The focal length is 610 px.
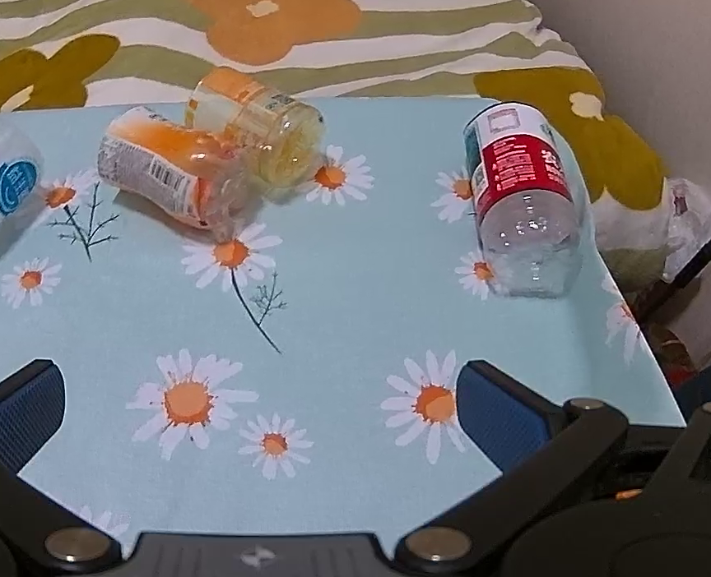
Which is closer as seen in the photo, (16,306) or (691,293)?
(16,306)

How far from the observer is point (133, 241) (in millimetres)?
364

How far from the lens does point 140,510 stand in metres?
0.272

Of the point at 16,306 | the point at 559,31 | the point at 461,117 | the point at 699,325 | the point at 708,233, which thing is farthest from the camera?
the point at 559,31

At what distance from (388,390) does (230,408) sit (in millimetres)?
84

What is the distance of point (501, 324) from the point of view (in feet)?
1.189

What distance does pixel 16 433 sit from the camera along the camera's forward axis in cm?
10.2

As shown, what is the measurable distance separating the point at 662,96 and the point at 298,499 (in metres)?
0.847

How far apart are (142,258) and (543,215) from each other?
0.242 metres

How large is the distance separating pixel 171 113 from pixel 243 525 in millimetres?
310

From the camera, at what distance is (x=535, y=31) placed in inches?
32.72

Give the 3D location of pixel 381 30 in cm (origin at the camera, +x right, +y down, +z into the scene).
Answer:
(4.6, -37.1, 83.4)

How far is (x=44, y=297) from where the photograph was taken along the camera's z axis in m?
0.331

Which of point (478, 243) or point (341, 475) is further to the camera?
point (478, 243)

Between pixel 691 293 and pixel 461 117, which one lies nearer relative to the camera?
pixel 461 117

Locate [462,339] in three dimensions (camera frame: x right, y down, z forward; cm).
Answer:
(6.3, 3.0, 35.3)

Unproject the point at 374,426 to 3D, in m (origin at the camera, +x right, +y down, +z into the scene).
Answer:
(0.011, 0.072, 0.316)

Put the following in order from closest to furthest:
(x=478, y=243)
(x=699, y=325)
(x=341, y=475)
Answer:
(x=341, y=475), (x=478, y=243), (x=699, y=325)

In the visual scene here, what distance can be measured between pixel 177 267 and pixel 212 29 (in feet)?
1.856

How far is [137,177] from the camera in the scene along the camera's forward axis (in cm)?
34.9

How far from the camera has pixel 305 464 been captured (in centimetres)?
29.9

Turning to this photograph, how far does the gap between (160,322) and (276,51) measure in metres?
0.584

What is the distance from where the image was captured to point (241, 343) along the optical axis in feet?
1.095
